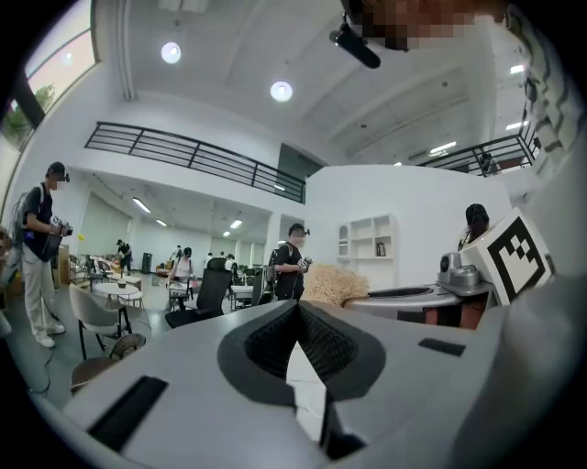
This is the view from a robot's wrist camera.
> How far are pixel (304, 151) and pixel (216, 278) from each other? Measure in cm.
roughly 457.4 centimetres
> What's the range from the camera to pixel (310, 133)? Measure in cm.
roughly 436.9 centimetres
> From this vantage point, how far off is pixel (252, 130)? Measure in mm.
roughly 3457 millimetres
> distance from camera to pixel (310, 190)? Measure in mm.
roughly 3882 millimetres
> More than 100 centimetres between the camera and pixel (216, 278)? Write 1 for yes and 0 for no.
1
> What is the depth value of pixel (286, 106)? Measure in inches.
roughly 135.5 inches
